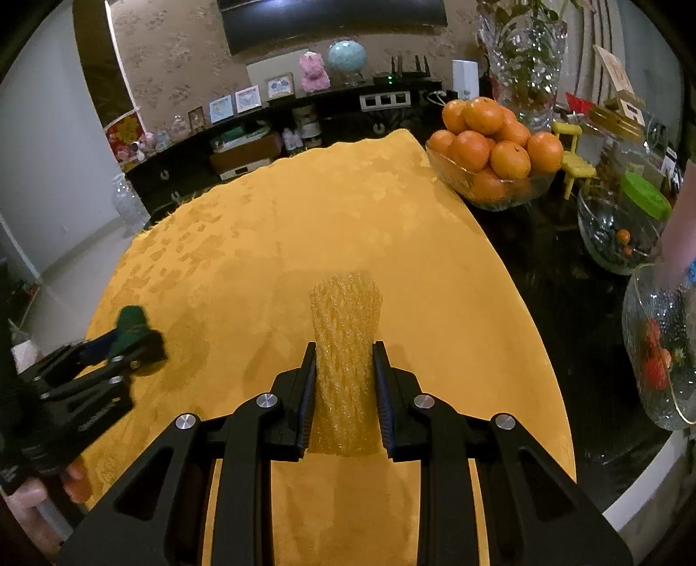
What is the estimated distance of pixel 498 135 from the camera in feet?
0.762

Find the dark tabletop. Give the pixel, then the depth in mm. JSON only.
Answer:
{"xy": [543, 270], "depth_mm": 228}

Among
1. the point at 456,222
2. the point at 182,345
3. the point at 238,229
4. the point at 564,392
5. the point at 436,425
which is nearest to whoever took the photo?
the point at 436,425

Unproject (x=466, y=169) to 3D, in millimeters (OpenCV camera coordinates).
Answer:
(137, -134, 264)

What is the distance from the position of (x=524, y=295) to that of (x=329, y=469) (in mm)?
221

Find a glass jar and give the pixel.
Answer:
(657, 348)

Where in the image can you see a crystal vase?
(526, 57)

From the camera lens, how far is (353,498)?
0.439 ft

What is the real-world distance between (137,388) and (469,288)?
355 millimetres

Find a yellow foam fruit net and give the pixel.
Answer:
(346, 335)

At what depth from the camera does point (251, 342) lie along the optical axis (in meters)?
0.231

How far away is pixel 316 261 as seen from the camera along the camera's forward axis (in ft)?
0.947

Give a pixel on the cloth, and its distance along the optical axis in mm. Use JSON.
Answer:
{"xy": [304, 218], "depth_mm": 350}

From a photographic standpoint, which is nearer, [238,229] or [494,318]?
[494,318]

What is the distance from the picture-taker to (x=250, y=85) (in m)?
1.185

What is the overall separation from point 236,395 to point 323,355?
0.134 m

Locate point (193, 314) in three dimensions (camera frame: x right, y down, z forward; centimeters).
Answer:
(-17.2, 3.1, 26.7)

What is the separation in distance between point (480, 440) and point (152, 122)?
80.79 inches

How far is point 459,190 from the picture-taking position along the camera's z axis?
0.304 meters

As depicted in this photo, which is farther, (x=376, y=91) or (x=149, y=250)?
(x=376, y=91)

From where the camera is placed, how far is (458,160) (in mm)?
264

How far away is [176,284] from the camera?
1.010ft
